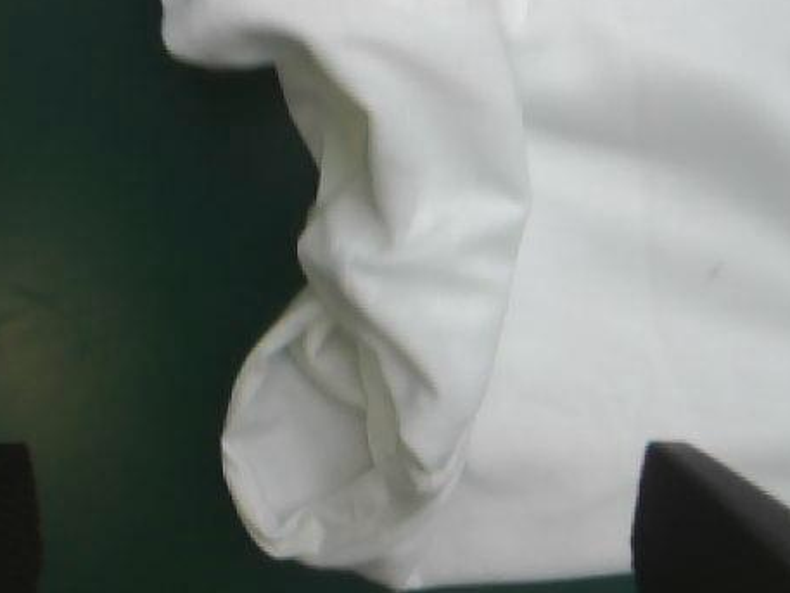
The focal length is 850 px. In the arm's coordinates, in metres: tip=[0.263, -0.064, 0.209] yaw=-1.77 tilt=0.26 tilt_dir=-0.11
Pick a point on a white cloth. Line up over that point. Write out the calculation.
White cloth: at (595, 128)
Spot straight below the gripper: (348, 339)
Error right in the image ≈ 0.073 m
Error up in the image ≈ 0.058 m
Image right, in the arm's axes = (cos(yaw), sin(yaw)) = (cos(-1.77), sin(-1.77)) = (-0.198, -0.980)
Image up, in the arm's axes = (-sin(yaw), cos(yaw)) = (0.980, -0.198)
Move = error right × image right + error up × image up = 0.073 × (-0.198, -0.980) + 0.058 × (0.980, -0.198) = (0.042, -0.083) m
New position = tip + move = (0.263, -0.064) + (0.042, -0.083) = (0.305, -0.147) m
Length of the move = √(0.042² + (-0.083)²) = 0.093 m
Lined up already (within 0.02 m)? 0.093 ≥ 0.02, so no
